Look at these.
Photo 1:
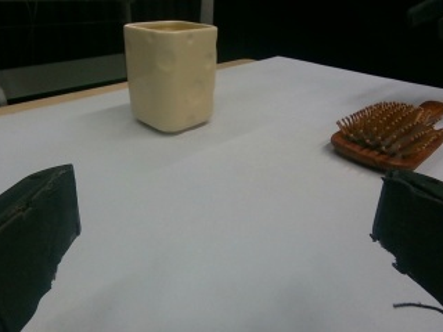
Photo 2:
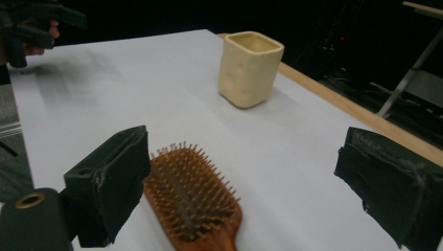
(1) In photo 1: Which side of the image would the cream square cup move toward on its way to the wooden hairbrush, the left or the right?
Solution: right
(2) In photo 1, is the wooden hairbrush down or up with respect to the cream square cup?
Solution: down
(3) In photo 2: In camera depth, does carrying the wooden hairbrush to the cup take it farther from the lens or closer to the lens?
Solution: farther
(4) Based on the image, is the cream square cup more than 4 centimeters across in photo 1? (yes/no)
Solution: yes
